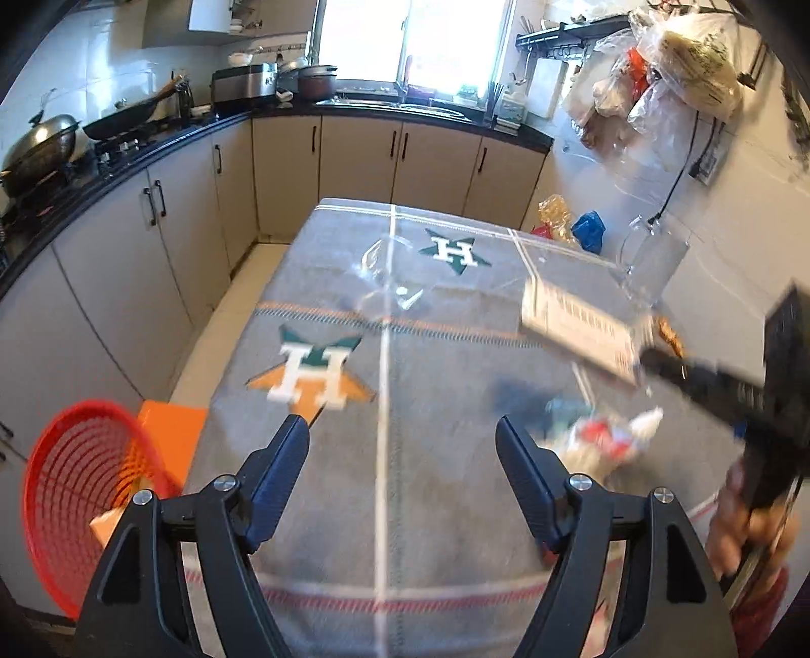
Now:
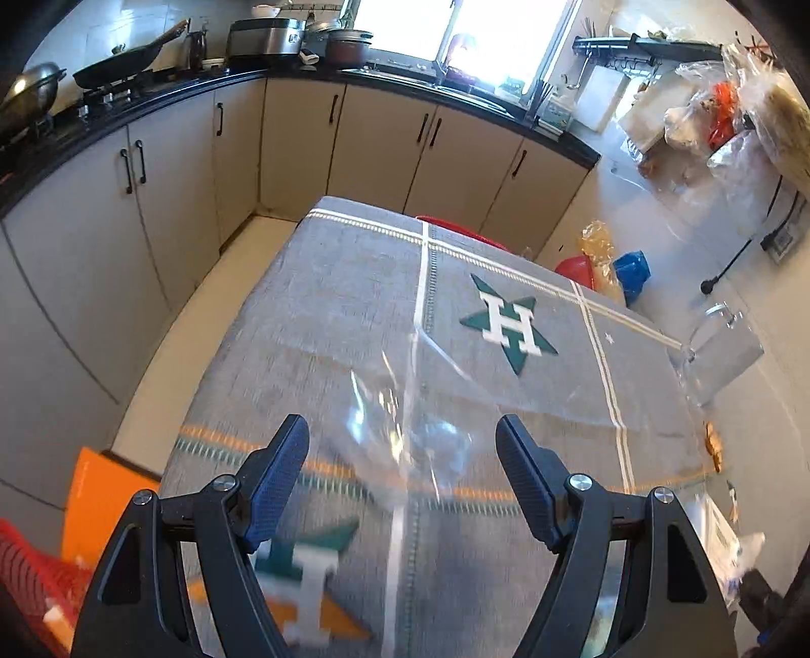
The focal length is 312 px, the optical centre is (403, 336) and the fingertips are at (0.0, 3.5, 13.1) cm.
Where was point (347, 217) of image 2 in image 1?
[341, 207]
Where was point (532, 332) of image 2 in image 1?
[471, 255]
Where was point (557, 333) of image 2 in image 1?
[491, 255]
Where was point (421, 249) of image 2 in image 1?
[390, 219]
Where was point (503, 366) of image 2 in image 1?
[448, 271]
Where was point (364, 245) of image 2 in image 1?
[353, 220]
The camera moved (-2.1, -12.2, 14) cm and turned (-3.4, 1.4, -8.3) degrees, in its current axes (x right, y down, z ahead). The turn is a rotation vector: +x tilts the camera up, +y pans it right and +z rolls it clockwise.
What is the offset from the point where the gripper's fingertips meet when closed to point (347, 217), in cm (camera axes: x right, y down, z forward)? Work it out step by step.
Same point in image 1: (341, 207)
Lens distortion: too large to triangulate
Estimated depth ≈ 30.6 cm
Right of the camera ≈ -5.9 cm
Down from the camera ≈ -12.5 cm
Offset = (right, down, depth) − fingertips = (-5.9, -12.5, 30.6) − (0.0, 3.5, 13.1) = (-5.9, -16.0, 17.5) cm
Between the fingers? no
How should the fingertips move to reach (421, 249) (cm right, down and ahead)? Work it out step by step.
Same point in image 1: (390, 219)
Lens distortion: too large to triangulate
Estimated depth ≈ 30.7 cm
Right of the camera ≈ 1.9 cm
Down from the camera ≈ -8.8 cm
Offset = (right, down, depth) − fingertips = (1.9, -8.8, 30.7) − (0.0, 3.5, 13.1) = (1.9, -12.3, 17.6) cm
Between the fingers? no
